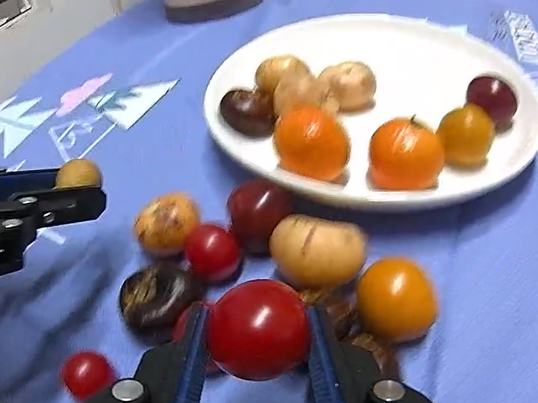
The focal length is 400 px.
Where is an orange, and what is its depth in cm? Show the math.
Position in the image: (311, 142)
Edge pixels: (274, 132), (348, 151)
Span in the image = √((348 − 274)² + (151 − 132)²) = 76 px
True span ≈ 4.4 cm
Distance = focal length × true span ÷ span in the image = 400 × 4.4 ÷ 76 = 23.2 cm
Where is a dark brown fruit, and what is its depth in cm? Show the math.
Position in the image: (246, 110)
Edge pixels: (220, 110), (274, 115)
Span in the image = √((274 − 220)² + (115 − 110)²) = 54 px
True span ≈ 3.8 cm
Distance = focal length × true span ÷ span in the image = 400 × 3.8 ÷ 54 = 28.1 cm
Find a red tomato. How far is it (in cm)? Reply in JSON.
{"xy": [256, 324], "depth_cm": 10.3}
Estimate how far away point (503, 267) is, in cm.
18.9
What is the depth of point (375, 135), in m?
0.223
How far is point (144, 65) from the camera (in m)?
0.454
